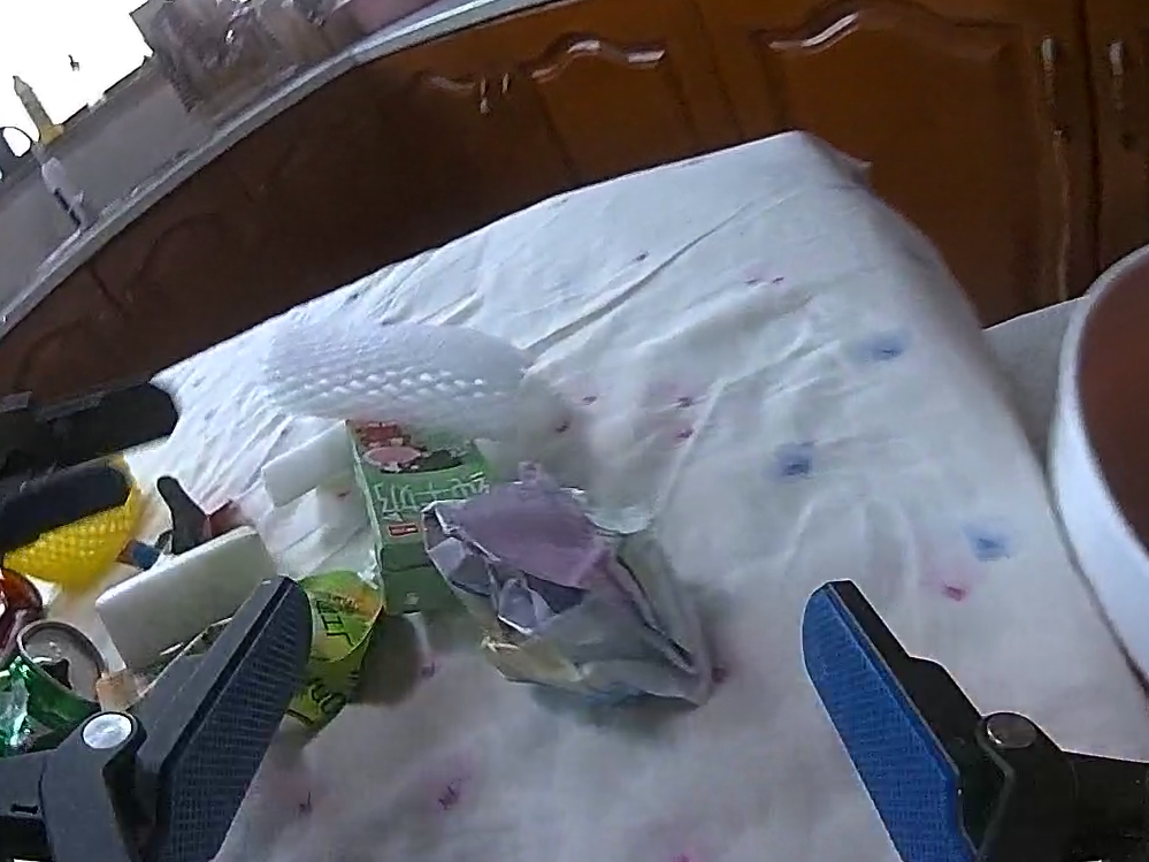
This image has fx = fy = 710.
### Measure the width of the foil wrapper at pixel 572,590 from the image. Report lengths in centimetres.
5.6

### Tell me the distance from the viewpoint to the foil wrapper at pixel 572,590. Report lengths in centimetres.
17.6

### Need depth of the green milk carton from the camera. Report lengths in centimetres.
25.9

